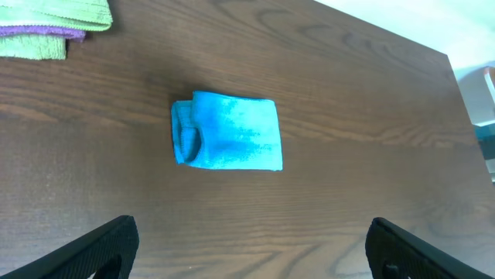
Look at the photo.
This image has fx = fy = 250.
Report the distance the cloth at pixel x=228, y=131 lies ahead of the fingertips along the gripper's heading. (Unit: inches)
roughly 9.7 inches
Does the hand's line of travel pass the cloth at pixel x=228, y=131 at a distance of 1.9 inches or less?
no
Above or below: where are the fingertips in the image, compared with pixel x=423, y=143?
below
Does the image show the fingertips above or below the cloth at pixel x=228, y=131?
below
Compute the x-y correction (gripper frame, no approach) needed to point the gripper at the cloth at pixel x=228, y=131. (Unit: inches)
left: 1.1 inches / down: 2.8 inches
